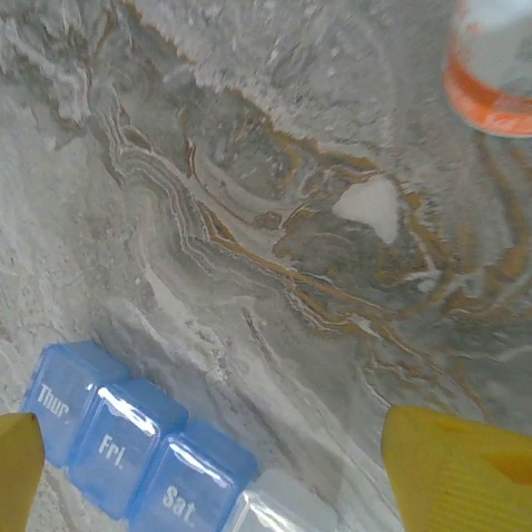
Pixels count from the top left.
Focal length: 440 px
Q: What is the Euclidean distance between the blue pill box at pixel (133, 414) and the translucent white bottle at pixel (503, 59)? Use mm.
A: roughly 136 mm
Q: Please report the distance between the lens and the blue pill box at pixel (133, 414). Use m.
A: roughly 0.143 m
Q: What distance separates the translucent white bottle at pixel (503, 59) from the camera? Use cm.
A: roughly 8.8 cm
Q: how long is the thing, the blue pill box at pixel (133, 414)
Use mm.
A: roughly 44 mm
